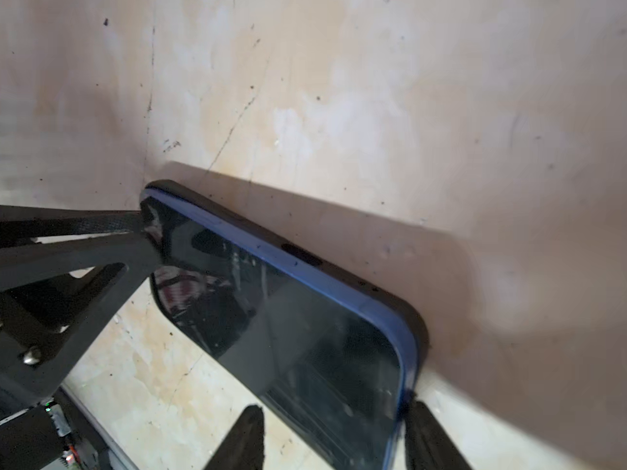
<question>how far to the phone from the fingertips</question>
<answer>1.0 in</answer>
